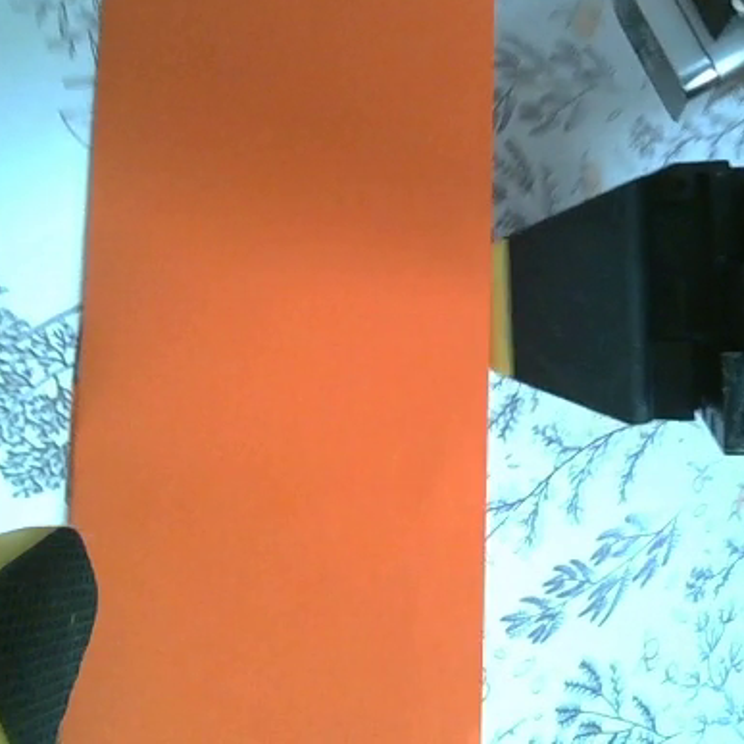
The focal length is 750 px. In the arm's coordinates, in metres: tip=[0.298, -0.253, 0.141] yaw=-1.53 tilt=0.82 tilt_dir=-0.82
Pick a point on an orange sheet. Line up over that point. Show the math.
Orange sheet: at (281, 412)
Where the gripper would land: (182, 453)
Gap right in the picture ≈ 0.015 m
Gap up in the picture ≈ 0.009 m
Picture right, in the arm's axes = (cos(yaw), sin(yaw)) = (cos(-1.53), sin(-1.53)) = (0.041, -0.999)
Picture up, in the arm's axes = (-sin(yaw), cos(yaw)) = (0.999, 0.041)
Move = gap right × picture right + gap up × picture up = 0.015 × (0.041, -0.999) + 0.009 × (0.999, 0.041) = (0.010, -0.015) m
Target = tip + move = (0.298, -0.253) + (0.010, -0.015) = (0.308, -0.268) m
Length of the move = √(0.010² + (-0.015)²) = 0.018 m
Lined up before moving (within 0.02 m)? 0.018 < 0.02, so yes
